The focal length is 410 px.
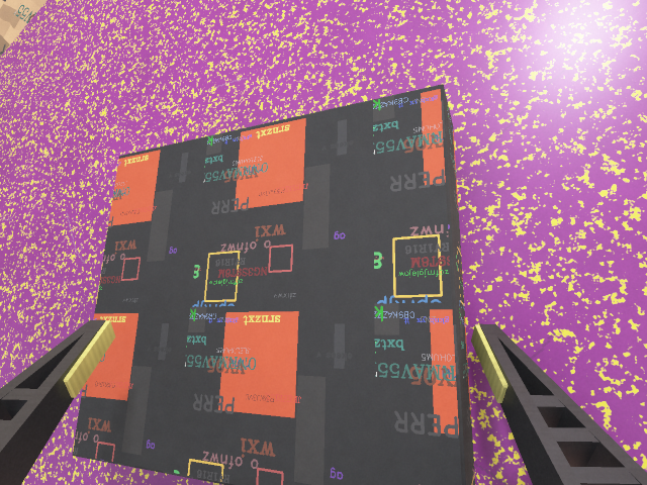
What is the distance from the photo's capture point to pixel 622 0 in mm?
124

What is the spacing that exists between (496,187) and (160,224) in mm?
113

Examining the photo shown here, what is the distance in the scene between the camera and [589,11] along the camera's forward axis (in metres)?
0.127

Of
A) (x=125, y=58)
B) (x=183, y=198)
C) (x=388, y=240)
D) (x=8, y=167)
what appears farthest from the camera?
(x=8, y=167)

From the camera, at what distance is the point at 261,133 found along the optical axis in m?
0.134

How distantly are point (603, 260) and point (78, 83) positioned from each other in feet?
0.874

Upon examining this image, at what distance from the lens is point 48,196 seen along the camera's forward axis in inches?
8.59

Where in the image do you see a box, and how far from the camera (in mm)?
(288, 304), 115 mm

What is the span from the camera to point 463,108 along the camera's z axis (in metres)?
0.136

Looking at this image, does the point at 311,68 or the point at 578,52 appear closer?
the point at 578,52

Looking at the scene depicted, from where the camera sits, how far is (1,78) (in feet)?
0.885

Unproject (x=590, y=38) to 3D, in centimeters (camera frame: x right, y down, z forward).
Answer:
(8.3, -6.3, 12.5)

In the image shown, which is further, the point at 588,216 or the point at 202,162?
the point at 202,162

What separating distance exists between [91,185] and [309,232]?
0.480 ft

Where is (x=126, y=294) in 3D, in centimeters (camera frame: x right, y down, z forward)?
(-6.8, 1.8, 14.1)

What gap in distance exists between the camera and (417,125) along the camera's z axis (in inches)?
4.41

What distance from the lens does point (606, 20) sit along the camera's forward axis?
12.5 cm

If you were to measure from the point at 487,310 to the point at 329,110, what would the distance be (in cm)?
7.7
